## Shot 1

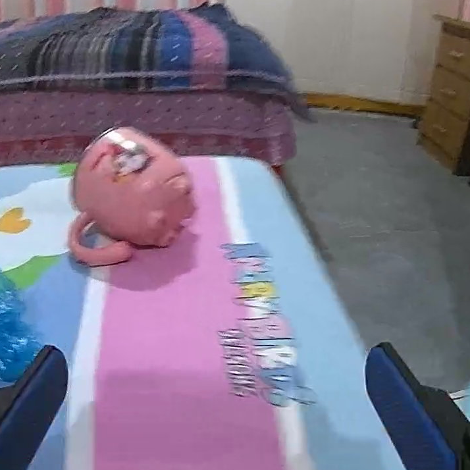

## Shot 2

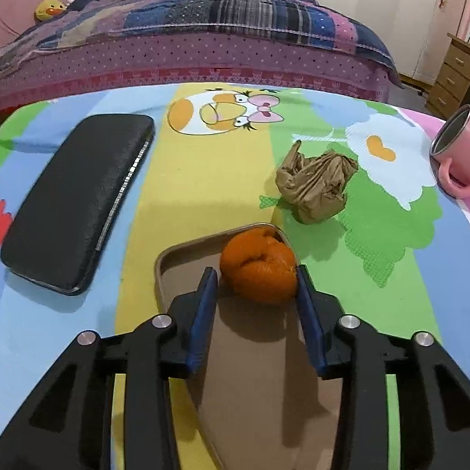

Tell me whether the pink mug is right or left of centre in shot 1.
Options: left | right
left
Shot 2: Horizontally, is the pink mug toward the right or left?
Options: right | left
right
